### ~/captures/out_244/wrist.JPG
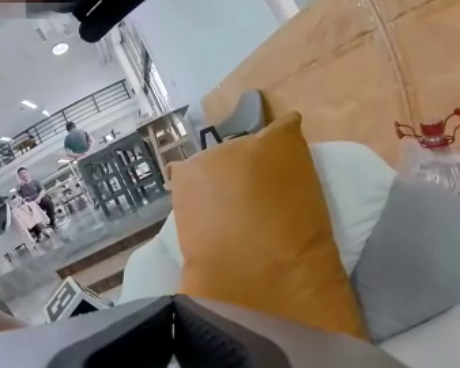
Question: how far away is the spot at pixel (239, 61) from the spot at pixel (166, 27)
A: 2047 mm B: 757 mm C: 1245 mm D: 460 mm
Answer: C

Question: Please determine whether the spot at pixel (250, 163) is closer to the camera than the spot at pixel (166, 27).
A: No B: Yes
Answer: B

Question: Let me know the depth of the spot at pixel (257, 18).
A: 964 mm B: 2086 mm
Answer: A

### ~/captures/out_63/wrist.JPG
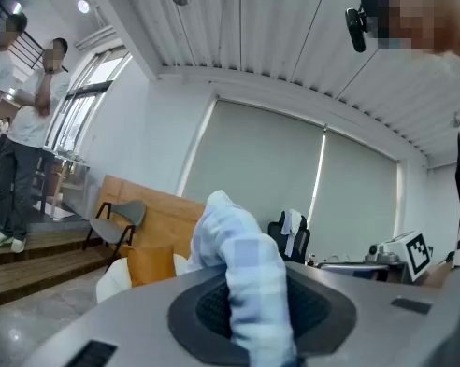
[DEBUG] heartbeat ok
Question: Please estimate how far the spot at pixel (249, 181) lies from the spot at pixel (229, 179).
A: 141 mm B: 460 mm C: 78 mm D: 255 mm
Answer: D

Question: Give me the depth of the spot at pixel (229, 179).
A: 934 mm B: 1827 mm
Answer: B

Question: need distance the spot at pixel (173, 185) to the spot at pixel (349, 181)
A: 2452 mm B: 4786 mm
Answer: A

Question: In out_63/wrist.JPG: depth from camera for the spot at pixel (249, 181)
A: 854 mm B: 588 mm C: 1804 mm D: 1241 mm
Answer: C

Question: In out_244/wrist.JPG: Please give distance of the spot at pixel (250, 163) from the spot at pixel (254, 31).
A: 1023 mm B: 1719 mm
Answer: A

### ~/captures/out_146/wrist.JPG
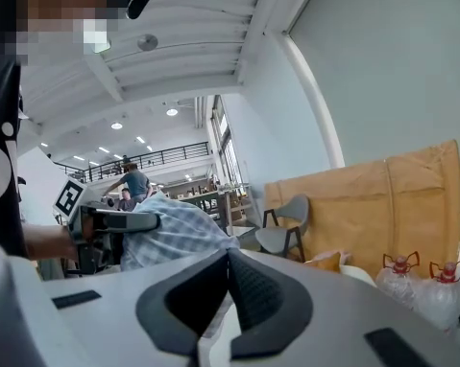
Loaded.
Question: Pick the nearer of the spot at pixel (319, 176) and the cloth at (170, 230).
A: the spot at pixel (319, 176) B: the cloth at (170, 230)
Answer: B

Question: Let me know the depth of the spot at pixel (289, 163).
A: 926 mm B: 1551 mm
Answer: B

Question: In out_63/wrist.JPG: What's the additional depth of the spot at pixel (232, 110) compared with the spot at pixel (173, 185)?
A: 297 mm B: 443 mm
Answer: A

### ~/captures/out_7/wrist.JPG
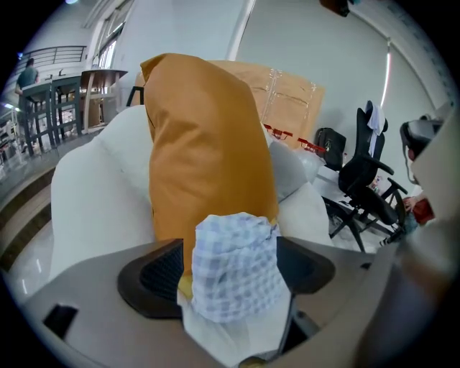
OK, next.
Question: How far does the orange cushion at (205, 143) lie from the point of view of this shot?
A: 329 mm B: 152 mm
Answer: B

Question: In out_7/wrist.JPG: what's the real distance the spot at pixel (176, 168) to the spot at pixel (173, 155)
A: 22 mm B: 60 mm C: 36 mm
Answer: A

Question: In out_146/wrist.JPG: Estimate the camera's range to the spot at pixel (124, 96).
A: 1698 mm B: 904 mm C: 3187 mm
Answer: A

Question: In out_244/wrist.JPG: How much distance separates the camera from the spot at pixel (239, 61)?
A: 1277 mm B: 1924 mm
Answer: A

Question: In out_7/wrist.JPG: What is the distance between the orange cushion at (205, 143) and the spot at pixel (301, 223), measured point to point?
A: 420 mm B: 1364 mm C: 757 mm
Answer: A

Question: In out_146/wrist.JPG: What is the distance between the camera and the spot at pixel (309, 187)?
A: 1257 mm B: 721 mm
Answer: A

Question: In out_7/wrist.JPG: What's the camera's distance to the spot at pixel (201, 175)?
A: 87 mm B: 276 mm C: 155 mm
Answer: C

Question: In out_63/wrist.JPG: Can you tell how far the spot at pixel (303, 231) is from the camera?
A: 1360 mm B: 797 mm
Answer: A

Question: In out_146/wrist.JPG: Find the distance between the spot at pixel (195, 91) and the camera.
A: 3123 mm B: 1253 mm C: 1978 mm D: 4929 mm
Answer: C

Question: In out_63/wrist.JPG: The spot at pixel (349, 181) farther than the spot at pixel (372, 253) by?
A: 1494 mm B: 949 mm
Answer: A

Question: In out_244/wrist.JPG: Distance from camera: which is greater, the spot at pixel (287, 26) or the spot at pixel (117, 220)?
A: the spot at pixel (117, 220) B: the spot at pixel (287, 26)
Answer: A

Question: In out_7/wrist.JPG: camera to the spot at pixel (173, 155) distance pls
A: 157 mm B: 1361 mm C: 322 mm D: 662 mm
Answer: A

